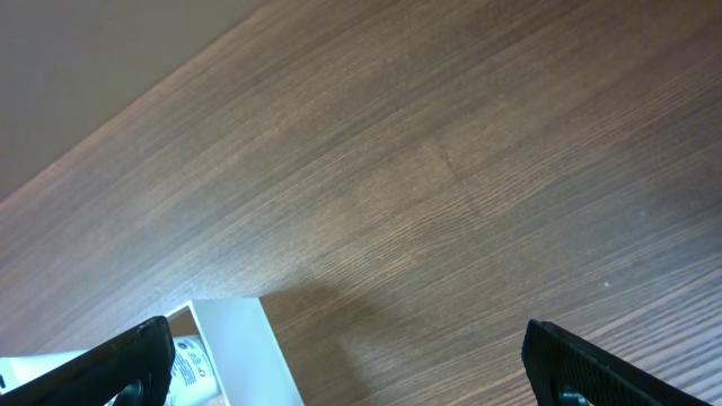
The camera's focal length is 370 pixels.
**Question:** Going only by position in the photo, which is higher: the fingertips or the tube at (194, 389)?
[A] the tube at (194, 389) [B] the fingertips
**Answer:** [B] the fingertips

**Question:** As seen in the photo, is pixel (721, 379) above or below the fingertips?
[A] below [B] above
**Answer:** [A] below

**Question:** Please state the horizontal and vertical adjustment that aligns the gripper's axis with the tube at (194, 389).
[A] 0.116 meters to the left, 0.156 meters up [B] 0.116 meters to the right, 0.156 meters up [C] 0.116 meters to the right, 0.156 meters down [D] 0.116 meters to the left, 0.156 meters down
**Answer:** [D] 0.116 meters to the left, 0.156 meters down

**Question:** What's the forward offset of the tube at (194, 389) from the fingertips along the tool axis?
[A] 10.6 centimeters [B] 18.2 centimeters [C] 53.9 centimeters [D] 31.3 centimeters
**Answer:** [A] 10.6 centimeters

